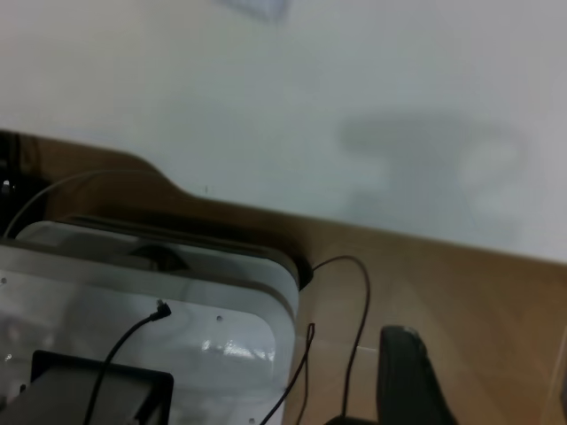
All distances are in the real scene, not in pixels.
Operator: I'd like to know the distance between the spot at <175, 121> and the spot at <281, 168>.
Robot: 9.2 centimeters
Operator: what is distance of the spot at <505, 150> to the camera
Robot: 42.1 centimeters
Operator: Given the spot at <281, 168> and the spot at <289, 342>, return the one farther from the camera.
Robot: The spot at <289, 342>
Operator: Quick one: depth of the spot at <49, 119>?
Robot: 44.0 centimeters
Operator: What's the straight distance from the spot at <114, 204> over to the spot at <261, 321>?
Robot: 72.4 centimeters
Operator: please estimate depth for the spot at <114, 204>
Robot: 134.1 centimeters
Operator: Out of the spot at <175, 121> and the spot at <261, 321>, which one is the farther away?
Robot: The spot at <261, 321>
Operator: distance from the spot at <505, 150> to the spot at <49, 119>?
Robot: 36.3 centimeters
